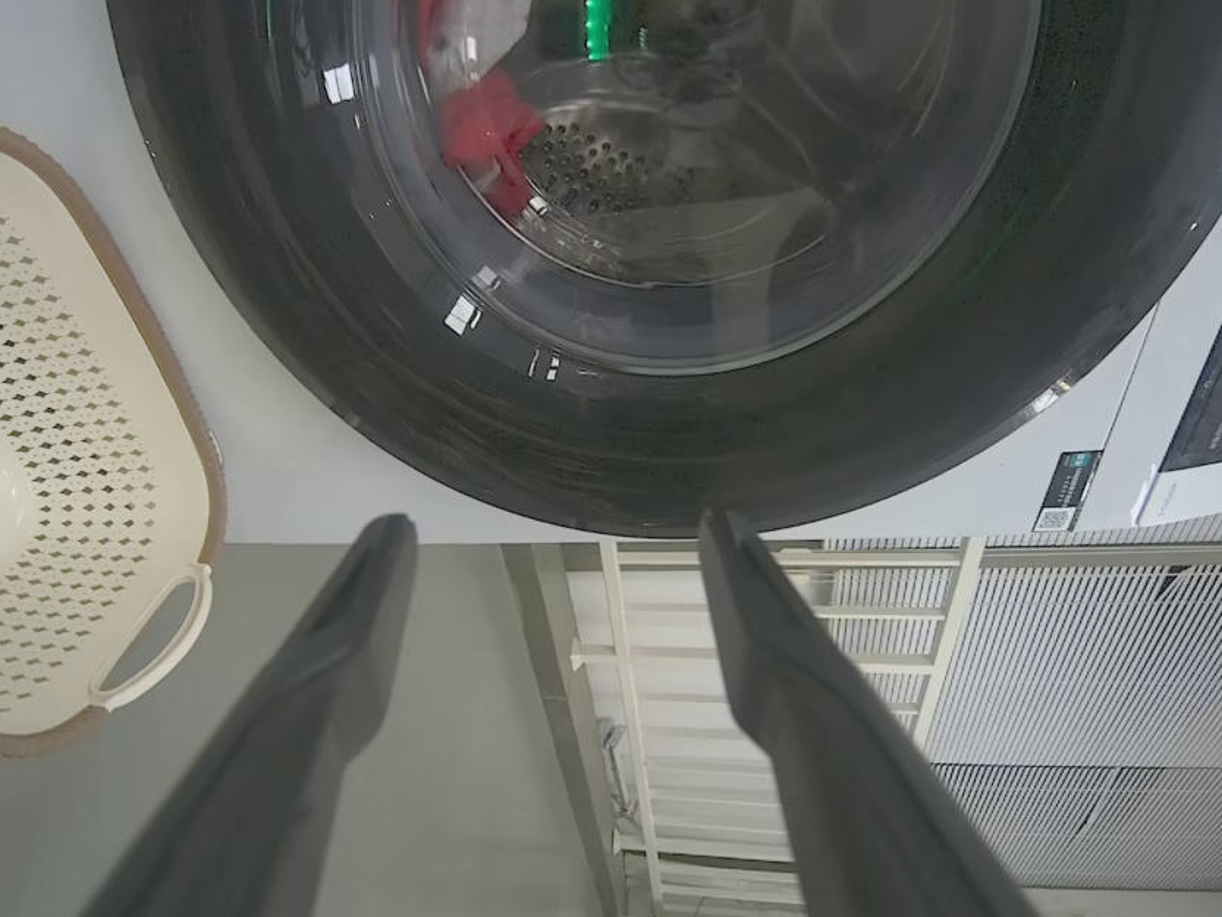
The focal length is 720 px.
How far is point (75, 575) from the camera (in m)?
0.49
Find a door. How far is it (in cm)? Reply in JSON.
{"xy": [322, 272], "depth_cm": 37.5}
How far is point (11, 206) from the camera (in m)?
0.40
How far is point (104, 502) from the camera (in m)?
0.51
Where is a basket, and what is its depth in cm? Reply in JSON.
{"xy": [56, 389], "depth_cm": 48.0}
